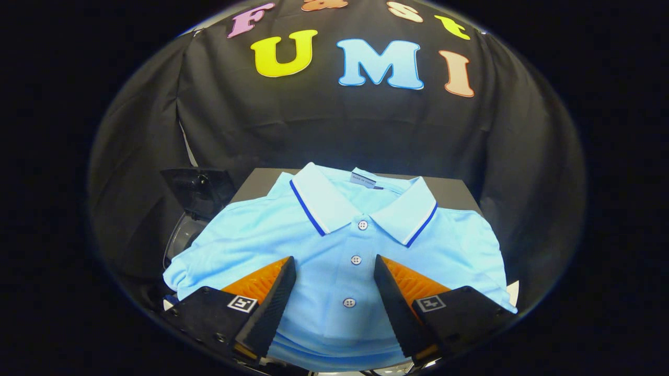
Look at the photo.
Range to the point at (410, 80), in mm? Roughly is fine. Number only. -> 500
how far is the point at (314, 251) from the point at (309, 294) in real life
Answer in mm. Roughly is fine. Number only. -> 49
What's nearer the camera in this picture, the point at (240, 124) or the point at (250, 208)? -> point at (250, 208)
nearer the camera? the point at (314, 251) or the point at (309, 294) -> point at (309, 294)
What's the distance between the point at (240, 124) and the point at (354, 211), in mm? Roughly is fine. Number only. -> 825
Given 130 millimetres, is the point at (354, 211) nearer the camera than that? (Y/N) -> N.
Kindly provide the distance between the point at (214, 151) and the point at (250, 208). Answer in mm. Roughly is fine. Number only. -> 836
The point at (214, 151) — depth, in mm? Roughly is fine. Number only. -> 731
